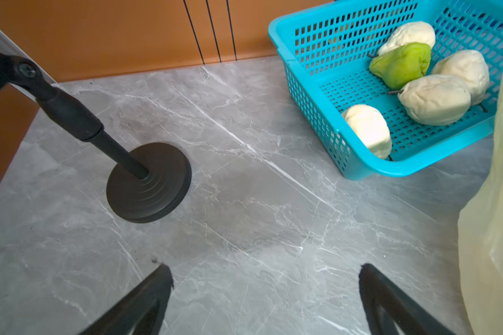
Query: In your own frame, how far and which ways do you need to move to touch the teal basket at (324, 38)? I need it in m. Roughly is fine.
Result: Right 0.10 meters; up 0.12 meters; forward 0.32 meters
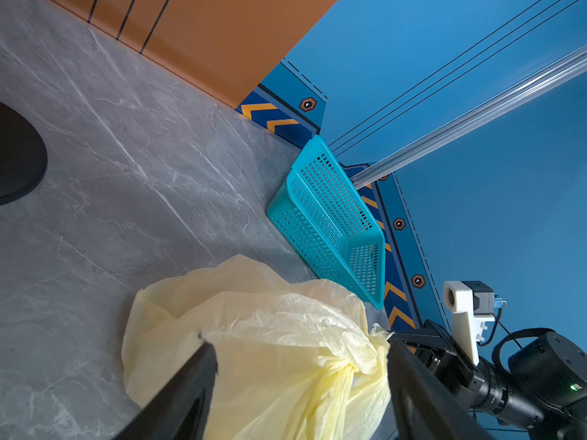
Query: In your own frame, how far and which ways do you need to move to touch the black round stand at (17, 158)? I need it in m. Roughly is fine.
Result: Left 0.29 meters; up 0.02 meters; forward 0.19 meters
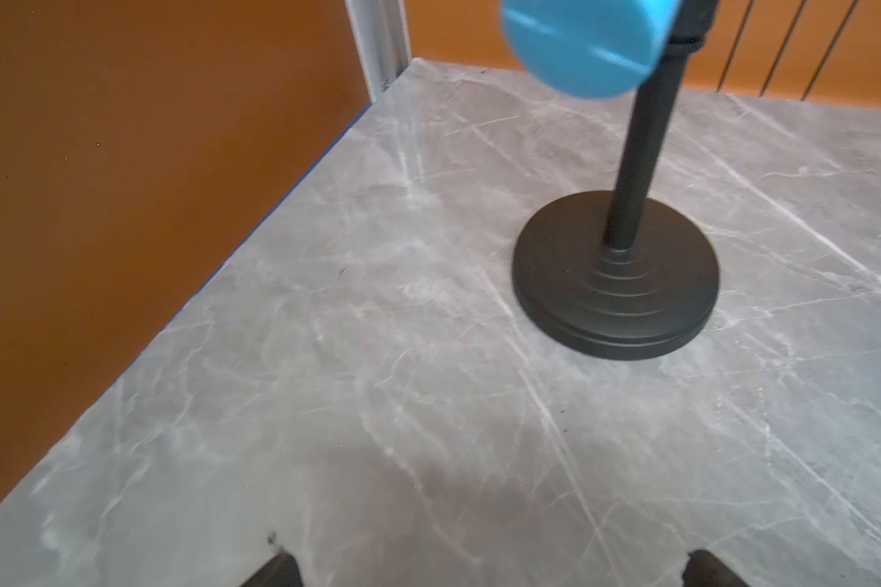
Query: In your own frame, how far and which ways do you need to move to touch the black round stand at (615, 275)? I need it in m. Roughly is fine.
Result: Right 0.06 meters; up 0.02 meters; forward 0.14 meters
